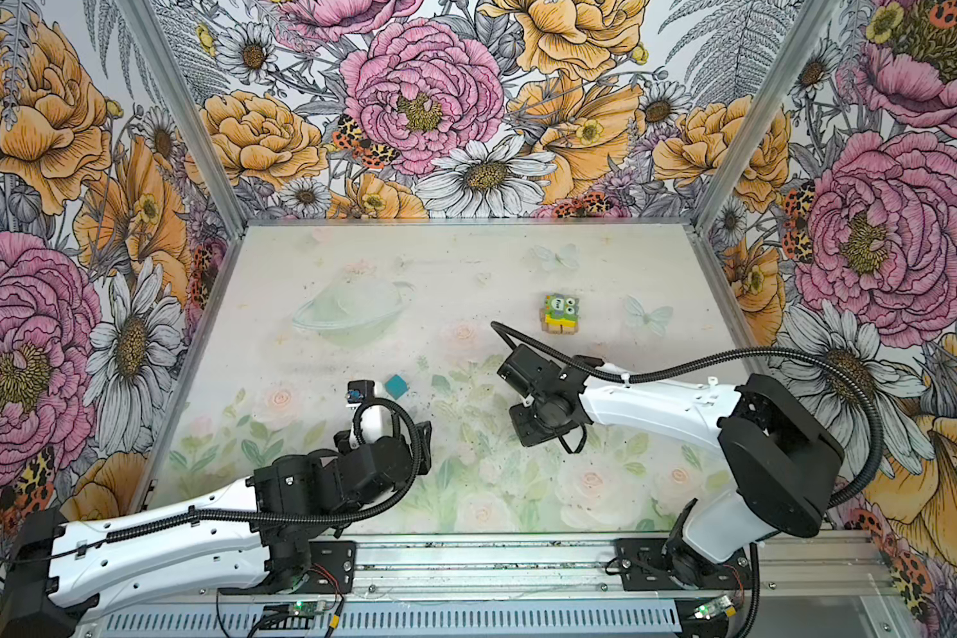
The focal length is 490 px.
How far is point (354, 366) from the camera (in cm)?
98.4
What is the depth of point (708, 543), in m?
0.619
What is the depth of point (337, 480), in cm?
56.3
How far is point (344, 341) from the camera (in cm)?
101.9
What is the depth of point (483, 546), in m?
0.787
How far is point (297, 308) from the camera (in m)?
1.074
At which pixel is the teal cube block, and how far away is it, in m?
(396, 385), 0.934 m
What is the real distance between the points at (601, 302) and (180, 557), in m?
0.876
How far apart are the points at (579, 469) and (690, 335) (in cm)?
39.0
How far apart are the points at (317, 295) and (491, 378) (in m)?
0.433
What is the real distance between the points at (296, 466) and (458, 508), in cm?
36.5
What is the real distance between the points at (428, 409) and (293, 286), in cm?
43.5
